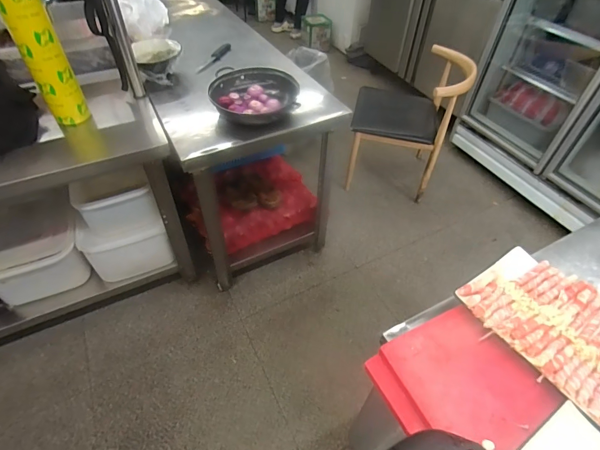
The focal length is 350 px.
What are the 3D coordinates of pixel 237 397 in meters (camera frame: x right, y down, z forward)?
(-0.230, 0.626, 1.314)

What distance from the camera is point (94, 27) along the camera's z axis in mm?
1013

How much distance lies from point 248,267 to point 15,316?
0.90 metres

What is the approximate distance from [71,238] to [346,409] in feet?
3.81

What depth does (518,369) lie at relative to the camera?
1.940 feet

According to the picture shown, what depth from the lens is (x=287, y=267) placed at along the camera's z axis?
5.510ft

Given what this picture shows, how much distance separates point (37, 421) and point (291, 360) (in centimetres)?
91.6

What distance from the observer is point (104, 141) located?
48.06 inches

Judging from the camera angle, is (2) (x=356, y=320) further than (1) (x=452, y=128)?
No

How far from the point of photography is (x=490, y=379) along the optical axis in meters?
0.59

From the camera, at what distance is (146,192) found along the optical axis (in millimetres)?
1233

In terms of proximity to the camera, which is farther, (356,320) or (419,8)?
(419,8)

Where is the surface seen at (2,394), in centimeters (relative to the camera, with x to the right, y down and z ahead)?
(-109.3, 62.1, 131.8)

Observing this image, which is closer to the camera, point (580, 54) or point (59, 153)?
point (59, 153)

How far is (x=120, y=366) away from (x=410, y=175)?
175.3cm

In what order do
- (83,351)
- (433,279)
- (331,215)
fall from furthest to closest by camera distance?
(331,215)
(433,279)
(83,351)

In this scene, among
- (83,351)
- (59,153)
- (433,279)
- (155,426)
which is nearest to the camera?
(59,153)

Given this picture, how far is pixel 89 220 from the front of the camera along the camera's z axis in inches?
49.23

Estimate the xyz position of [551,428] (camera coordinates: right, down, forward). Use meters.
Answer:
(0.366, 0.296, 0.533)

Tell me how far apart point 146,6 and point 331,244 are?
1385mm

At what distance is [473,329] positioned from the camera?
0.65 m

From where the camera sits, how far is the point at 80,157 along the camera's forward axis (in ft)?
3.86

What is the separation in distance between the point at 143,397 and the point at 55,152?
0.91 m
